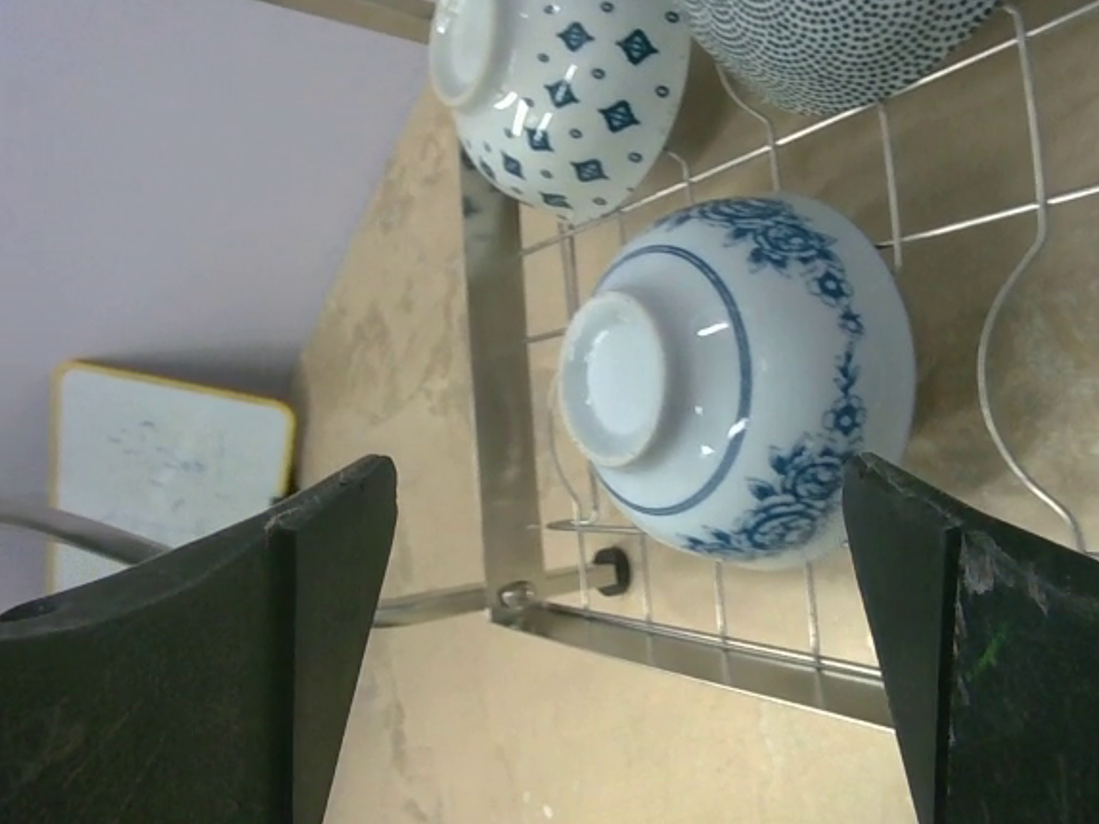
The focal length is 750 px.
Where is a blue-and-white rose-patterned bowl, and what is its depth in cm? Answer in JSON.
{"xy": [736, 355], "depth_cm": 18.6}
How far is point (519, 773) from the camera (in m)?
0.444
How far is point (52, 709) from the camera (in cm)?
6.1
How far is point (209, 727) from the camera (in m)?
0.083
